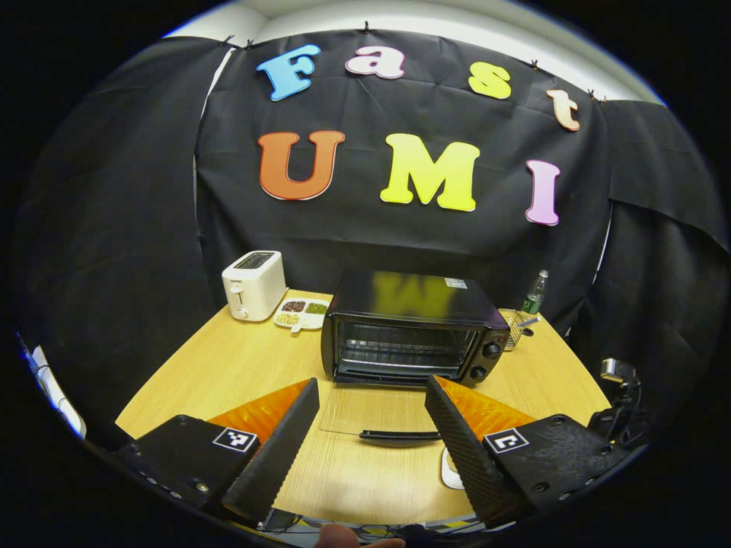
### Which one is farther, camera-wise: the spot at [249, 233] or the divided dish located at [302, 313]?
Comparing the spot at [249, 233] with the divided dish located at [302, 313], the object at greater depth is the spot at [249, 233].

### The toaster located at [253, 285] vs the worktop located at [236, 364], which is nearer the lens?
Comparing how far the toaster located at [253, 285] and the worktop located at [236, 364] are from the camera, the nearer is the worktop.

### Check whether the door handle located at [400, 436] lies at a greater depth than the bottle located at [535, 292].
No

### Give me the difference in range between the spot at [376, 119] and the spot at [368, 307], the first being farther.
The front-to-back separation from the spot at [368, 307] back to the spot at [376, 119] is 266 millimetres.

### Where along the depth axis is the spot at [471, 434], counting from the camera?
The spot at [471, 434] has a depth from the camera of 72 millimetres.

